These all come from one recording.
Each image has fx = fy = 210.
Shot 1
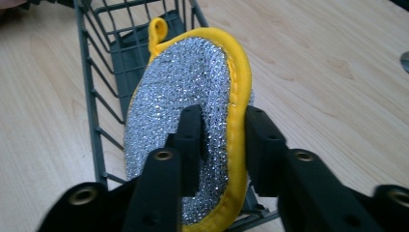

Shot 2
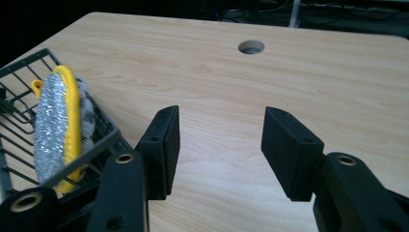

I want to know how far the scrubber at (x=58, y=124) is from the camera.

Roughly 0.174 meters.

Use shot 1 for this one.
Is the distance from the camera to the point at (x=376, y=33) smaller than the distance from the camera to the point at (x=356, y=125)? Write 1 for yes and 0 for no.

0

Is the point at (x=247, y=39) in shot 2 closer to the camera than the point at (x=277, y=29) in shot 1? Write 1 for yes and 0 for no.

0

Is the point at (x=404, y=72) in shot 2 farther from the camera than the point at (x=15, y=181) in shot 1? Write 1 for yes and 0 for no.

1

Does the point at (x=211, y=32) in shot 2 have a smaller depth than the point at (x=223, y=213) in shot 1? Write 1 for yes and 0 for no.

0

